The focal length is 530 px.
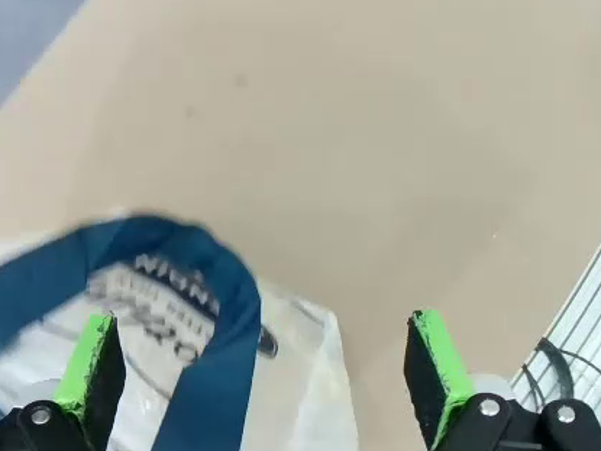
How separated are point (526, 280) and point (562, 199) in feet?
0.327

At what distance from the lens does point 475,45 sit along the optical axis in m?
0.529

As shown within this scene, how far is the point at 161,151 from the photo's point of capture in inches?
19.33

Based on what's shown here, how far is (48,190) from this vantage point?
479mm

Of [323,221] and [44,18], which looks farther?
[44,18]

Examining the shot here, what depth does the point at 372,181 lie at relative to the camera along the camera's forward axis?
1.679 feet

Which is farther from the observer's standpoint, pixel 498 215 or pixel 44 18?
pixel 44 18

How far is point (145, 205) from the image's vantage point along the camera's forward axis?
487 mm

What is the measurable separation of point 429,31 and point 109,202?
14.74 inches

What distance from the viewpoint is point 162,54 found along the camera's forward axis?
19.46 inches

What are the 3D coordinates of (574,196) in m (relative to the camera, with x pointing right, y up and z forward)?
(0.307, 0.030, 0.535)

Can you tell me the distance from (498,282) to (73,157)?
45.1 cm

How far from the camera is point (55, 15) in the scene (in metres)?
1.319

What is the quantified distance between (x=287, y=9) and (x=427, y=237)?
27.2 cm

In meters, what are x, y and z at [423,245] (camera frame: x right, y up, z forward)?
(0.123, -0.021, 0.515)

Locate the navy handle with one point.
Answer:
[204, 354]

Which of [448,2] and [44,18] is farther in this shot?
[44,18]

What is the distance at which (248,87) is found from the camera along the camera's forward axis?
1.647 feet
